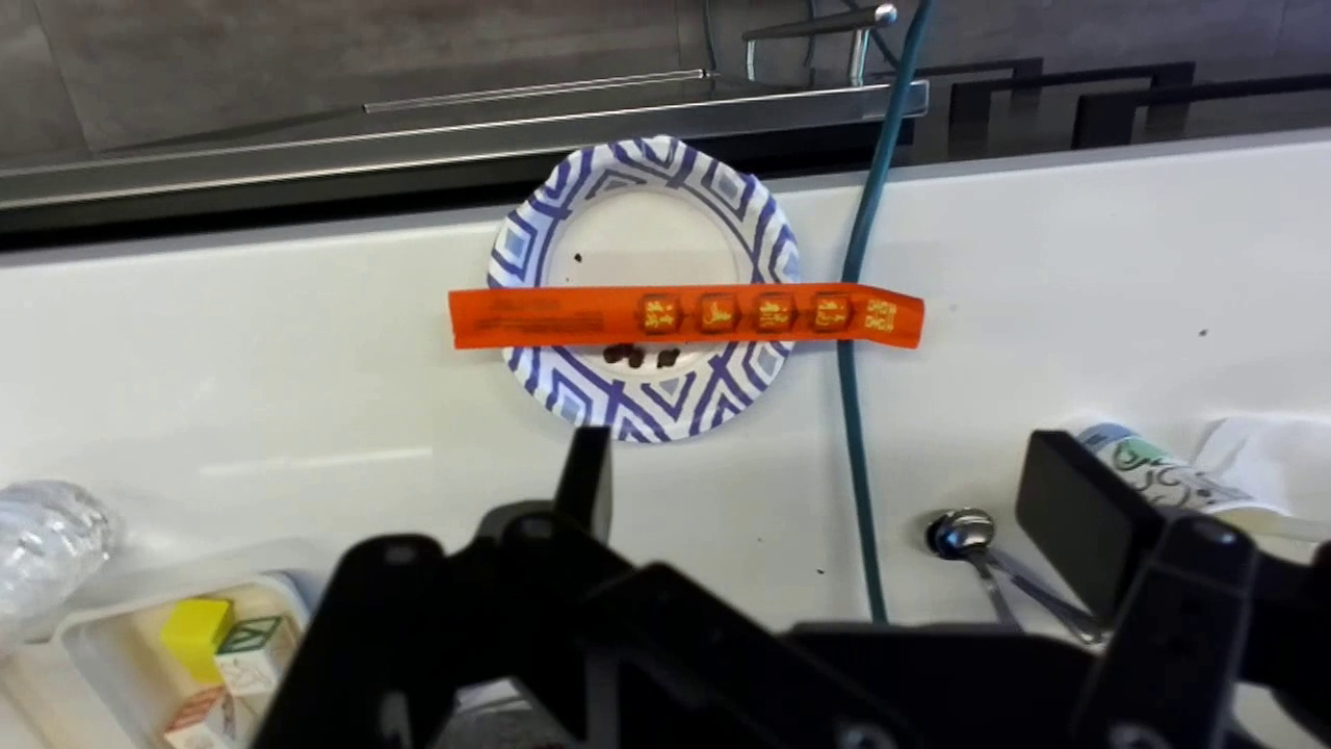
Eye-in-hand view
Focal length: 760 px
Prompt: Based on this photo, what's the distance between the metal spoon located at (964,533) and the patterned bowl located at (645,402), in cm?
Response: 21 cm

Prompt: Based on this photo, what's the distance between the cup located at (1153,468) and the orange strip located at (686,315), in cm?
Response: 25 cm

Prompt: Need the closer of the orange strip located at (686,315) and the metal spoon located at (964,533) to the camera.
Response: the orange strip

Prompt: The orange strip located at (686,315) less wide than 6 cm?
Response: yep

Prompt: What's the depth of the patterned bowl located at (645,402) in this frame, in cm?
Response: 40 cm

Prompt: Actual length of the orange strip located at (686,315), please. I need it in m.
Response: 0.23 m

